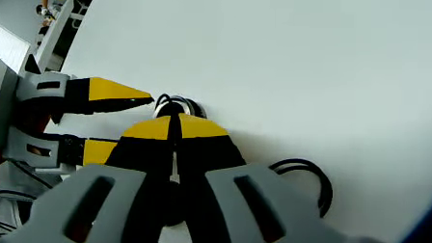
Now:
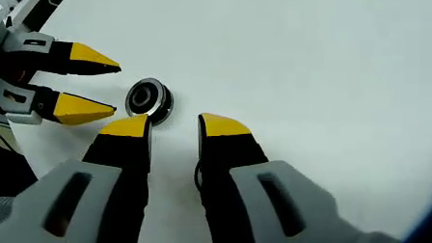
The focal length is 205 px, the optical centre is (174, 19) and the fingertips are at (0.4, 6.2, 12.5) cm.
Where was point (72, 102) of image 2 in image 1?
[100, 148]
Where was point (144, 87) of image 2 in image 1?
[168, 109]
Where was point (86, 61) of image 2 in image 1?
[107, 99]
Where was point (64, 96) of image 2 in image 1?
[90, 143]
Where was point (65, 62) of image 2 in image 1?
[85, 103]
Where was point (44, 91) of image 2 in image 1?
[68, 139]
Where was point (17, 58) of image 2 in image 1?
[35, 104]
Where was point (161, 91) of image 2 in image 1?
[188, 110]
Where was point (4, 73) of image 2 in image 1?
[24, 125]
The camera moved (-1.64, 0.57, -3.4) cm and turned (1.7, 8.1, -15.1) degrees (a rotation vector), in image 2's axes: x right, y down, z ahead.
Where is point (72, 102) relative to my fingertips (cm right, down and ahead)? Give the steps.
Same point in image 1: (100, 148)
Lens distortion: too large to triangulate
Depth ≈ 13.5 cm
Right of the camera ≈ -7.9 cm
Down from the camera ≈ 6.4 cm
From the fingertips = (right, down, depth) − fingertips = (-7.9, 6.4, 13.5) − (0.4, 6.2, 12.5) = (-8.3, 0.2, 1.0) cm
Is that point where the fingertips would close? no
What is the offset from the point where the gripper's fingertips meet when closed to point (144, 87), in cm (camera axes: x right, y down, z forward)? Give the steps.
Same point in image 1: (168, 109)
Lens distortion: small
With the camera's turn undone = (168, 109) rotated by (-1.7, -8.1, 15.1) degrees = (114, 110)
Disparity in x = 114 − 144 = -30 px
Pixels from centre = 114 − 174 = -60 px
Depth = (focal length × move right − pixels from centre × move ahead) / disparity = (205 × (-1.64) − (-60) × (-3.4)) / (-30) = (-336.2 − 204) / (-30) = -540.2 / (-30) = 18.0 cm
Right of the camera ≈ -2.8 cm
Down from the camera ≈ 6.2 cm
From the fingertips = (right, down, depth) − fingertips = (-2.8, 6.2, 18.0) − (0.4, 6.2, 12.5) = (-3.2, 0.0, 5.5) cm
Is that point where the fingertips would close? no
